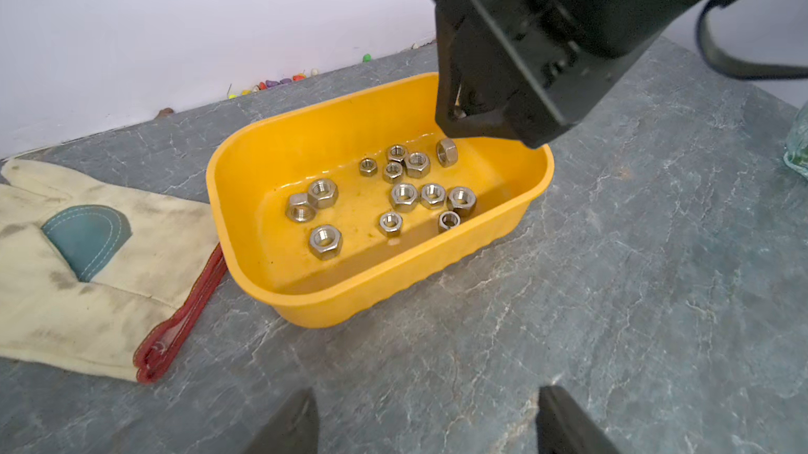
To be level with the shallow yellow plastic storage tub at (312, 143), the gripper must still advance 0.246 m.
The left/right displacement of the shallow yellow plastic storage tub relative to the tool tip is 0.100 m to the left.
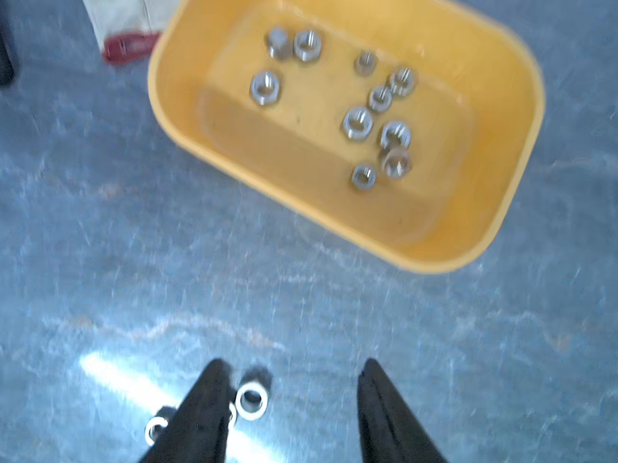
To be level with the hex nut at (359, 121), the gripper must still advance 0.206 m.
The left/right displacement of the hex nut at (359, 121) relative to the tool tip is 0.056 m to the right.
